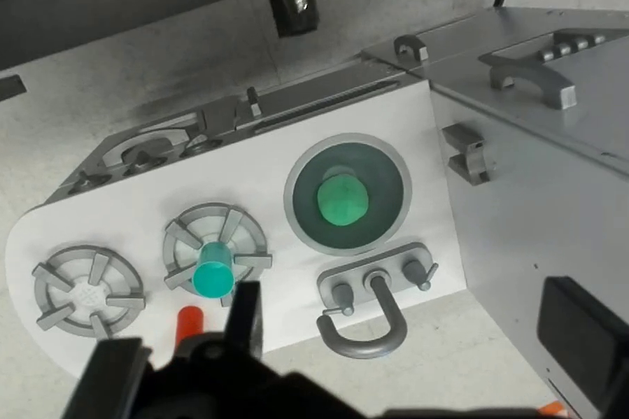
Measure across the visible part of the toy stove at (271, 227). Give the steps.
True size ≈ 55.8 cm
Edge pixels: (8, 278), (447, 193)
Apparent size = √((447 − 8)² + (278 − 193)²) = 447 px
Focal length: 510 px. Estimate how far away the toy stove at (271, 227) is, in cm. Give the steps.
Distance from the camera = focal length × true size / apparent size = 510 × 55.8 / 447 = 63.7 cm
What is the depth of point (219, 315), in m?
0.692
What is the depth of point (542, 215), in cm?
41.8
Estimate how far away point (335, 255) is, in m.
0.671
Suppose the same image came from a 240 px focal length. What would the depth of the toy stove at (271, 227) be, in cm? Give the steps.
Distance from the camera = focal length × true size / apparent size = 240 × 55.8 / 447 = 30.0 cm
